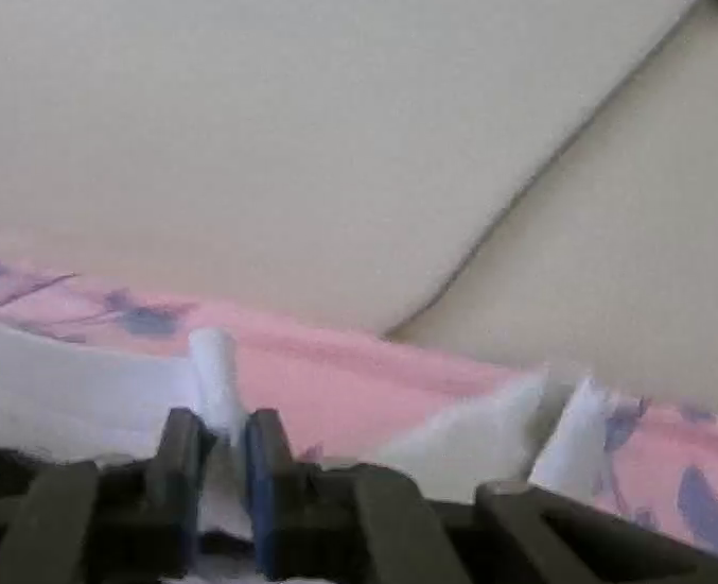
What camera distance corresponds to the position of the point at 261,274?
469mm

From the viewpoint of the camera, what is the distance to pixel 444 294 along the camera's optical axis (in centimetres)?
44.1

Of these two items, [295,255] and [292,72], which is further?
[295,255]

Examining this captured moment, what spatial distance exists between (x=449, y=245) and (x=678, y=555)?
357 millimetres

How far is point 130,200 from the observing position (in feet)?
1.55

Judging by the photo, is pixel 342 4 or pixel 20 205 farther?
pixel 20 205

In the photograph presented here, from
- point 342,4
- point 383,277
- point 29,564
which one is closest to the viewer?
point 29,564

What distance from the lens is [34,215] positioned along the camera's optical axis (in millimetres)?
501

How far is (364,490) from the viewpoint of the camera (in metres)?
0.09

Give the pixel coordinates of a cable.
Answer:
[543, 169]

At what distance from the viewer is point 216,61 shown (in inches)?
16.23

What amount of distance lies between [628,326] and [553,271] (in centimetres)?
5.4

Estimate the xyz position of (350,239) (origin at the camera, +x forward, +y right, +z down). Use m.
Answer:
(0.442, -0.005, -0.030)

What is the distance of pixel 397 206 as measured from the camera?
425mm

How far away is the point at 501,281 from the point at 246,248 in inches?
5.96

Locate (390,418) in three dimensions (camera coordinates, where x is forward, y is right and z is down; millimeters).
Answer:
(397, 17, 64)

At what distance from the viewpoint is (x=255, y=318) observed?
46.0 centimetres

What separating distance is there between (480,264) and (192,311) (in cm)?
17.2
